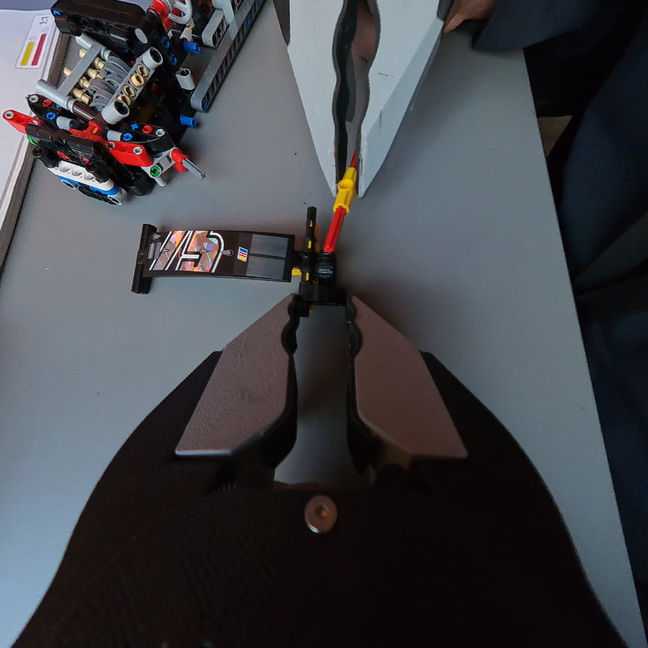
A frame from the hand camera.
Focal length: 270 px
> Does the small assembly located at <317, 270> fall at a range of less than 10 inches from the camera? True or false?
True
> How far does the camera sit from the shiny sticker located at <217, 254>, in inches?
5.3 inches
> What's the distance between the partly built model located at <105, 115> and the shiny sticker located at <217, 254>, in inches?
4.0 inches
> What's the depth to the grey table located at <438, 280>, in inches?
6.2 inches
